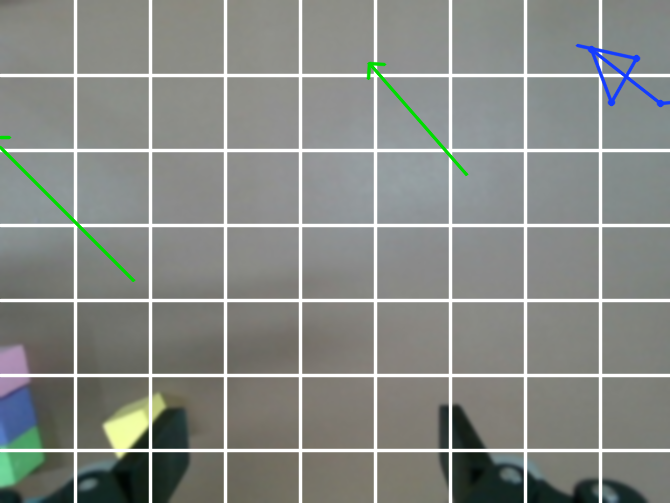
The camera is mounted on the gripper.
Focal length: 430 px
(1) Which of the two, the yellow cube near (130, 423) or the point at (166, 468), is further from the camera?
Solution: The yellow cube near (130, 423).
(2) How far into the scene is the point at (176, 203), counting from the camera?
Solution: 63.4 centimeters.
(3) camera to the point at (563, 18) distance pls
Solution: 60.1 centimeters.
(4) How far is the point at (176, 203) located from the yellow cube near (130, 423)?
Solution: 31.8 centimeters.
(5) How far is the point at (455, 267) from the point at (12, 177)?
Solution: 66.8 centimeters.
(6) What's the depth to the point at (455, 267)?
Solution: 63.2 centimeters.
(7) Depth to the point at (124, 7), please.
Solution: 61.4 centimeters.
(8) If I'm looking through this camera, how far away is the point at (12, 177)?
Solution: 63.7 centimeters.
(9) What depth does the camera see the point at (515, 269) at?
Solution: 63.0 centimeters.
